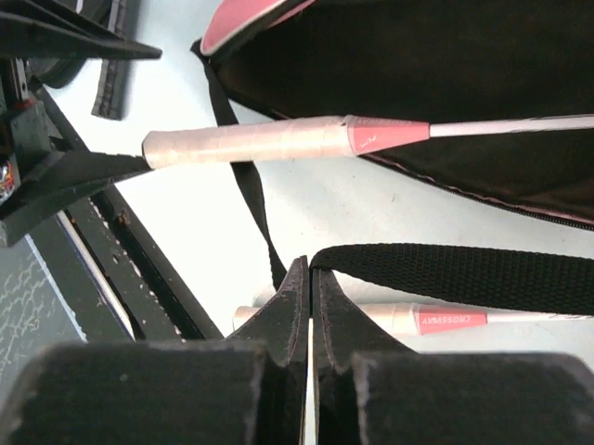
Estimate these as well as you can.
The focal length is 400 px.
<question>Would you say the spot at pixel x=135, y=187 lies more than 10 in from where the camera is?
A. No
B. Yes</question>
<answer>B</answer>
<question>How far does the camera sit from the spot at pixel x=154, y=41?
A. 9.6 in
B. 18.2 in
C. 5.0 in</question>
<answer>B</answer>
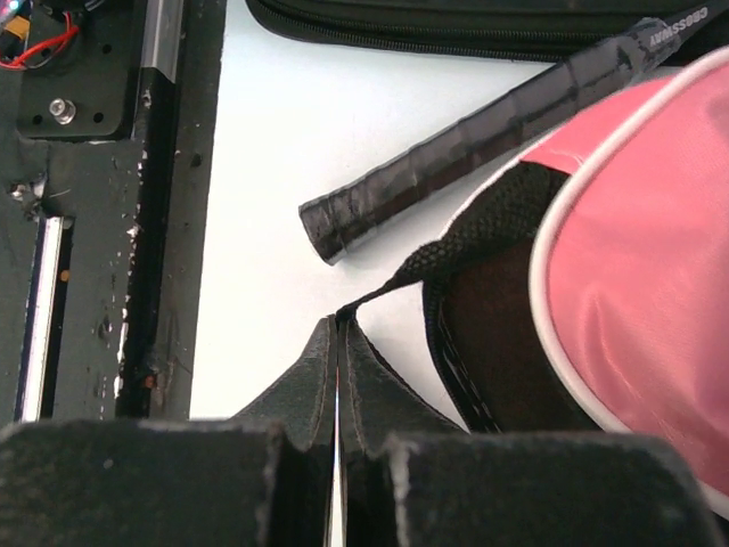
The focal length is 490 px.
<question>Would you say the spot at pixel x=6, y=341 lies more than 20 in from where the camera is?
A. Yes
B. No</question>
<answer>B</answer>
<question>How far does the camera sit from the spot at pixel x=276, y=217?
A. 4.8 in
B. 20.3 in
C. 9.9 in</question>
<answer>C</answer>
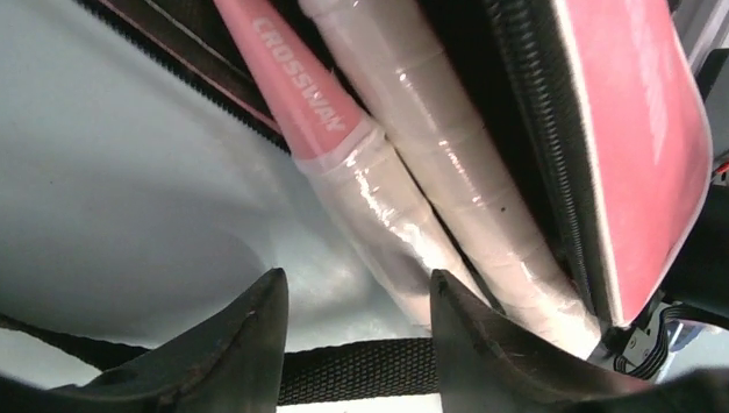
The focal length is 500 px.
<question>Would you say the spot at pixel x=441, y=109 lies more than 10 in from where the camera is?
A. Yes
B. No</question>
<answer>B</answer>
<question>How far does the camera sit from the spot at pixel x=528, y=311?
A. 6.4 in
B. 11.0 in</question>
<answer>A</answer>
